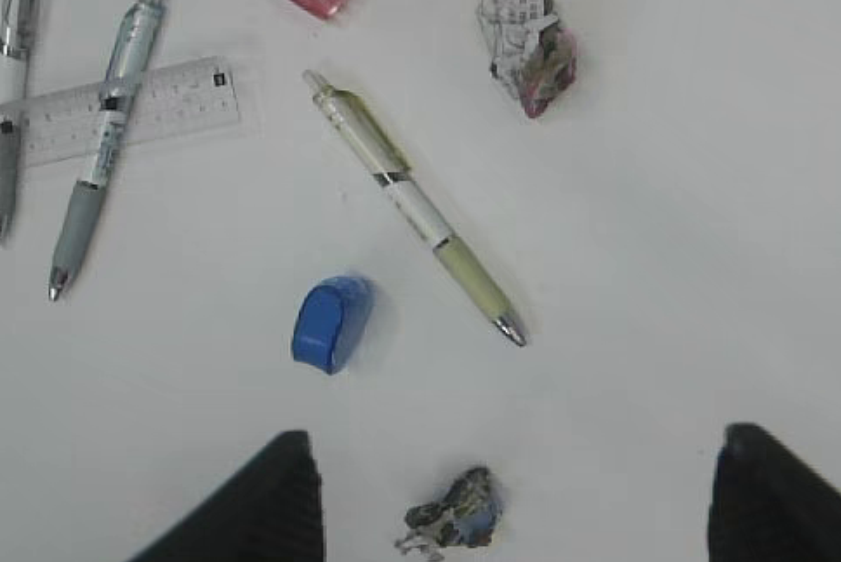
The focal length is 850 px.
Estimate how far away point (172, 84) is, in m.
0.38
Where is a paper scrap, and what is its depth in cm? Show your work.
Pixel: (452, 515)
Opposite edges: (412, 552), (497, 494)
Span in the image = √((497 − 412)² + (552 − 494)²) = 103 px
Actual span ≈ 4.2 cm
Distance from the camera = focal length × actual span ÷ span in the image = 850 × 4.2 ÷ 103 = 34.7 cm
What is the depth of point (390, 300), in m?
0.37
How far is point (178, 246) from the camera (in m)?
0.38
